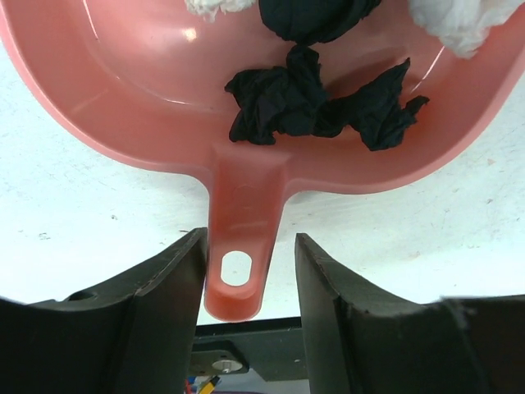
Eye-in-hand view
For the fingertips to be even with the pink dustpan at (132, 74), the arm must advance 2.7 cm.
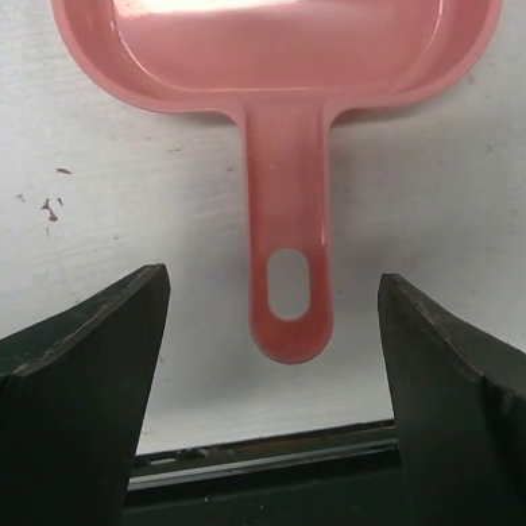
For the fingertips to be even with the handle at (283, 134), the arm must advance 4.6 cm.
